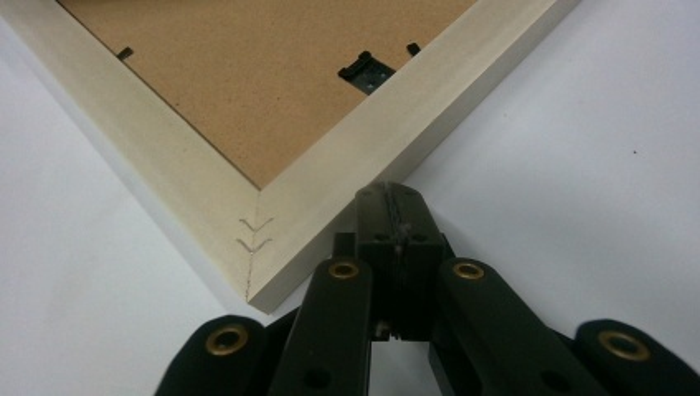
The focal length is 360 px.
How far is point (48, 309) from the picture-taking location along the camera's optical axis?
0.13m

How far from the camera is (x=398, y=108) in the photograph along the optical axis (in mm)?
126

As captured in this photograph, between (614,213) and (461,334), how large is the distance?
0.10 meters

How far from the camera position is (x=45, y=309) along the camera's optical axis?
13.4cm

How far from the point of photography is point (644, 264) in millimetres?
113

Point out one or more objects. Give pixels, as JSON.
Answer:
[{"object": "black hanger clip", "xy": [368, 70]}]

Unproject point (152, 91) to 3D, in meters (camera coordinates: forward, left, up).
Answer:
(0.166, 0.091, 0.050)

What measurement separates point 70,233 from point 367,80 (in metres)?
0.14

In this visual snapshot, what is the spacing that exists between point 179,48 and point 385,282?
0.564ft

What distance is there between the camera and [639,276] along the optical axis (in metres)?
0.11

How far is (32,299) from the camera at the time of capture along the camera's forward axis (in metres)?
0.14

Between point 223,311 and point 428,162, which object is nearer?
point 223,311

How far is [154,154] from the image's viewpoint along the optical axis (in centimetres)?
13.5

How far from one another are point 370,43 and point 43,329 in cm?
17.7

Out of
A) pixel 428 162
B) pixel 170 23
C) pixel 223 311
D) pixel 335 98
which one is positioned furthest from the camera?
pixel 170 23

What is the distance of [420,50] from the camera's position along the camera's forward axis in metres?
0.17

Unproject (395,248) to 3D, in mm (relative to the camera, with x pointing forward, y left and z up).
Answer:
(76, -10, -11)

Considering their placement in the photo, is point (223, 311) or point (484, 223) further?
point (484, 223)
